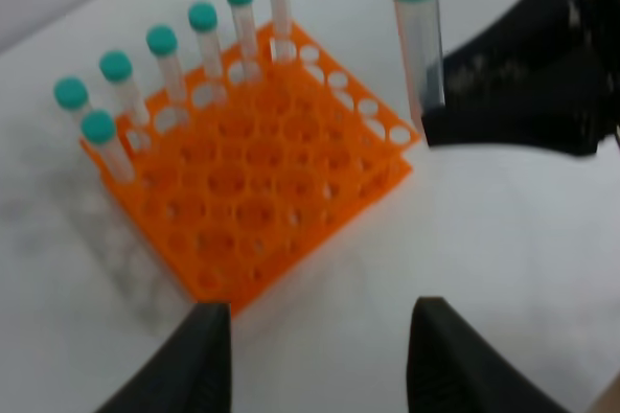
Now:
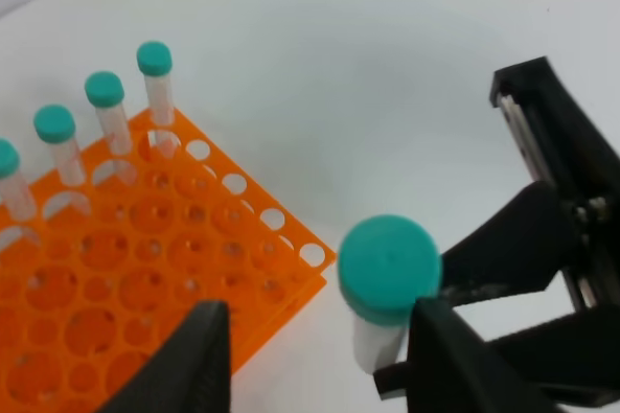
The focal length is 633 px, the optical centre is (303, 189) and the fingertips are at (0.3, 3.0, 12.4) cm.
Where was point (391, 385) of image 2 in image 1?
[437, 133]
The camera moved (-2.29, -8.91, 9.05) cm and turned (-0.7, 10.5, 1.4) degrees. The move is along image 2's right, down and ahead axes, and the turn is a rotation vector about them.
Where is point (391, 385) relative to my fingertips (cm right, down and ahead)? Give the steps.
In image 1: (437, 133)
Lens distortion: small
Without the rotation = (437, 133) rotated by (0.7, -10.5, -1.4) degrees = (318, 125)
Disparity in y = 125 - 385 = -260 px
Pixels from centre = 125 - 189 = -64 px
Depth = (focal length × move down - pixels from centre × move ahead) / disparity = (633 × (-8.91) - (-64) × 9.05) / (-260) = (-5640.03 - (-579.2)) / (-260) = -5060.83 / (-260) = 19.5 cm
Right of the camera = (x - centre x) × depth / focal length = (391 - 303) × 19.5 / 633 = 2.7 cm
Down from the camera = (y - centre y) × depth / focal length = (385 - 189) × 19.5 / 633 = 6.0 cm
Offset = (right, down, depth) - fingertips = (2.7, 6.0, 19.5) - (0.3, 3.0, 12.4) = (2.4, 3.0, 7.1) cm
Between the fingers? no
